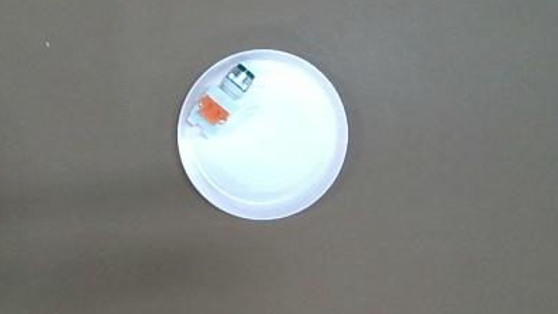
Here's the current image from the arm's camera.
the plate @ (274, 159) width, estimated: 18.4cm
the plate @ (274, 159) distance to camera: 60.7cm
